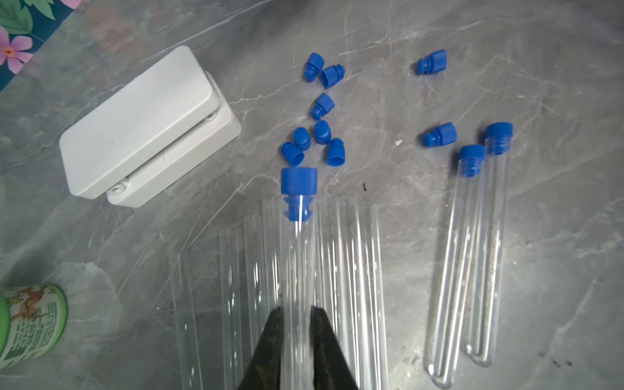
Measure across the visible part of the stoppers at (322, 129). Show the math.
Real size ≈ 2.0 cm
Edge pixels: (322, 120), (322, 144)
Size in the image = 144 - 120 = 24 px
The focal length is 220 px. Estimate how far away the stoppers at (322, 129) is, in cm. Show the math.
Distance from the camera = focal length × real size / size in the image = 220 × 2.0 / 24 = 18.3 cm
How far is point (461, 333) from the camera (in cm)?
15.2
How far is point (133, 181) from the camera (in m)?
0.203
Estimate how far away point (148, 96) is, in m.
0.181
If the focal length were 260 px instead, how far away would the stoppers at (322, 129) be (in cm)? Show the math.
Distance from the camera = focal length × real size / size in the image = 260 × 2.0 / 24 = 21.7 cm
